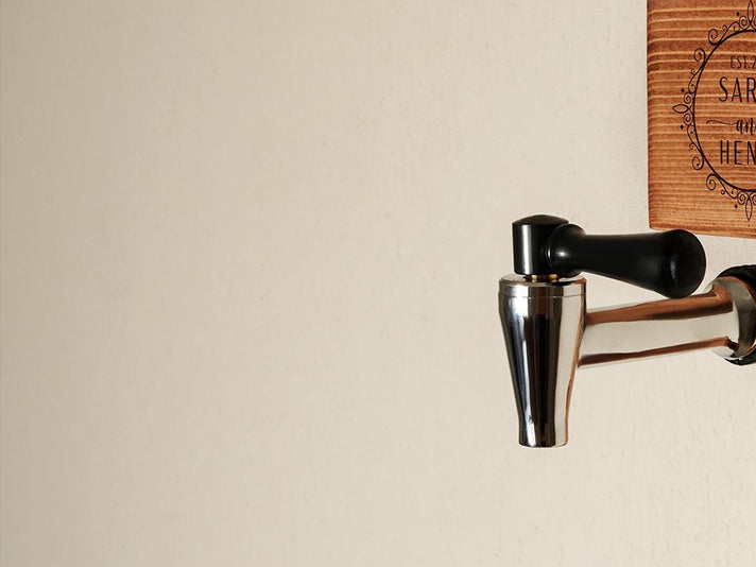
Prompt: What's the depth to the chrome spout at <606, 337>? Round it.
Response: ~91cm

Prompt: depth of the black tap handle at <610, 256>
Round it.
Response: ~90cm

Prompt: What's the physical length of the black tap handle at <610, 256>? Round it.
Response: ~7cm

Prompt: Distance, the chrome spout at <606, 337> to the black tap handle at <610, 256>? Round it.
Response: ~3cm

